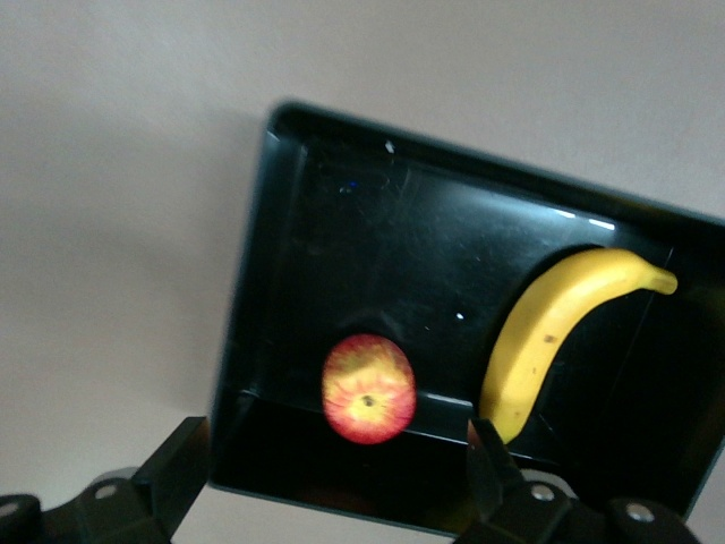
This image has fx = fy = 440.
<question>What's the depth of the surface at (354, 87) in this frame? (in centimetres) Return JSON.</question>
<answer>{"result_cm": 31.7}</answer>
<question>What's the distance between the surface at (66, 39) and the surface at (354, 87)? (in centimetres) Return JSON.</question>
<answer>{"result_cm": 20.5}</answer>
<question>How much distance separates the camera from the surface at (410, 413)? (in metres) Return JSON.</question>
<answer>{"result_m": 0.310}</answer>
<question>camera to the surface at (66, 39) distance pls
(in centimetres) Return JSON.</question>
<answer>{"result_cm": 30.7}</answer>
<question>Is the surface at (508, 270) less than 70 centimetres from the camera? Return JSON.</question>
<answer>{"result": true}</answer>
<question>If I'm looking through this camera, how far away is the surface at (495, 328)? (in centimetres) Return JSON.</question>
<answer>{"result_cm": 36.0}</answer>
